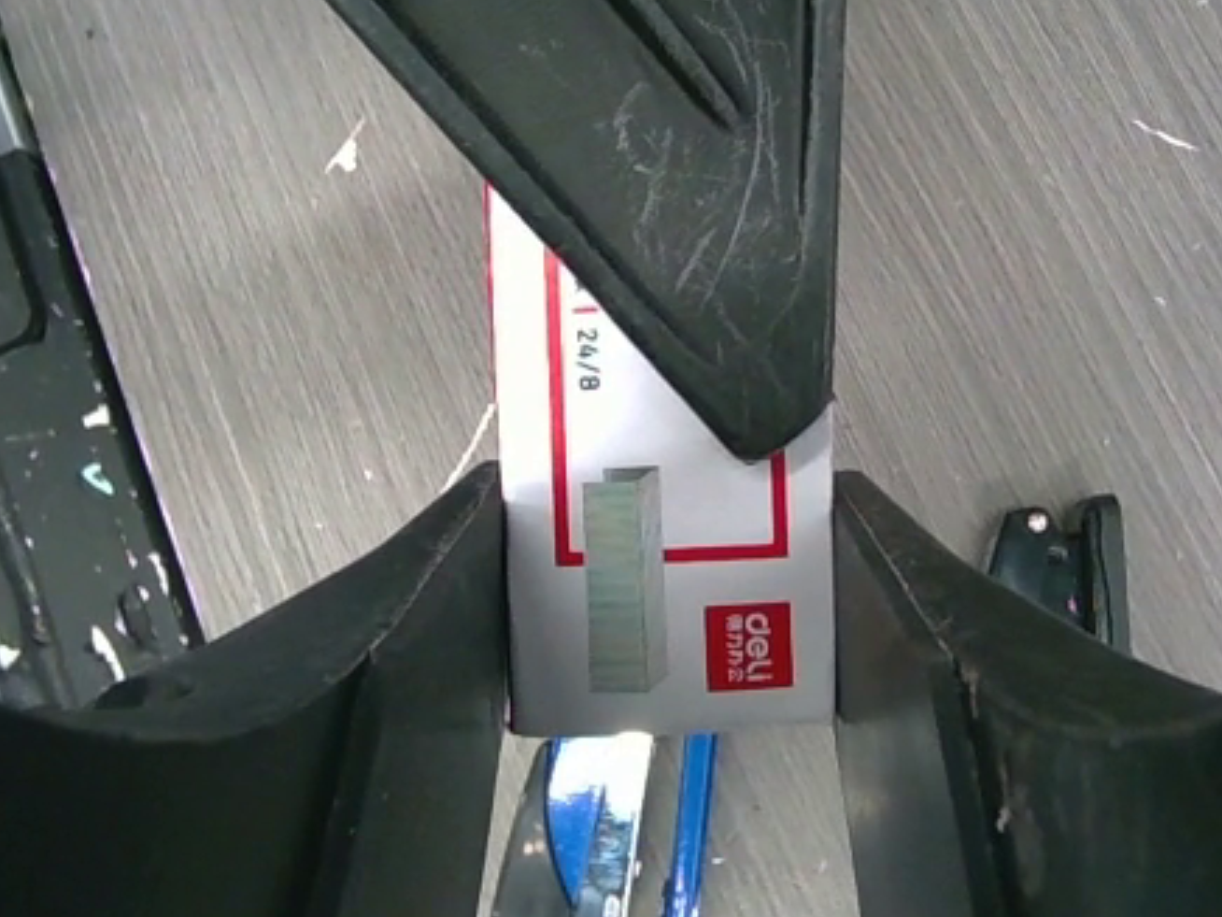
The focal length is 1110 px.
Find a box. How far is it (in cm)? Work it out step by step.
Location: (665, 559)
Edge pixels: (503, 468), (830, 451)
Span in pixels = √((830 − 503)² + (468 − 451)²) = 327 px
Real span ≈ 3.9 cm
Distance = focal length × real span / span in pixels = 1110 × 3.9 / 327 = 13.2 cm
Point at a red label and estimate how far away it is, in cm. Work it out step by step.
Location: (746, 635)
Edge pixels: (708, 649), (792, 645)
Span in pixels = √((792 − 708)² + (649 − 645)²) = 84 px
Real span ≈ 1.0 cm
Distance = focal length × real span / span in pixels = 1110 × 1.0 / 84 = 13.2 cm
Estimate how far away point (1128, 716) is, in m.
0.066
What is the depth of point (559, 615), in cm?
13.2
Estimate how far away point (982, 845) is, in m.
0.071
